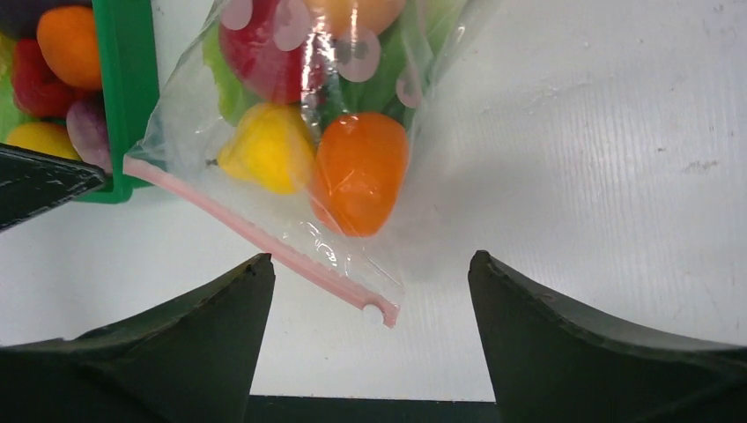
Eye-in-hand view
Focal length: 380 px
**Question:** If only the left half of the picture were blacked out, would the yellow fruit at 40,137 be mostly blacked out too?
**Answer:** yes

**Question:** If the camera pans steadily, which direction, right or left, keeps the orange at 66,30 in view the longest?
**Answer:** left

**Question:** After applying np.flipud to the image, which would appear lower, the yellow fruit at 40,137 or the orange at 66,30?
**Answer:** the orange

